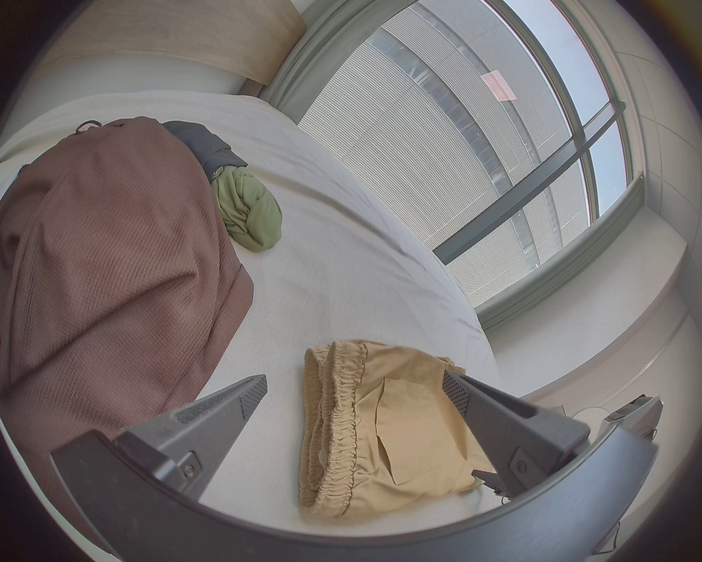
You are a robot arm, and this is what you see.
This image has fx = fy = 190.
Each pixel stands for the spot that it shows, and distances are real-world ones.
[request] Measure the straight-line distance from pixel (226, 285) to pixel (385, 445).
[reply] 23.0 cm
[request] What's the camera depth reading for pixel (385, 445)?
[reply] 15.9 cm
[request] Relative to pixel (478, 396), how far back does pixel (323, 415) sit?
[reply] 7.5 cm
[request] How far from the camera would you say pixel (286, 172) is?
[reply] 38.9 cm
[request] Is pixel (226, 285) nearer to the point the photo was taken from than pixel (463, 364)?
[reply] Yes
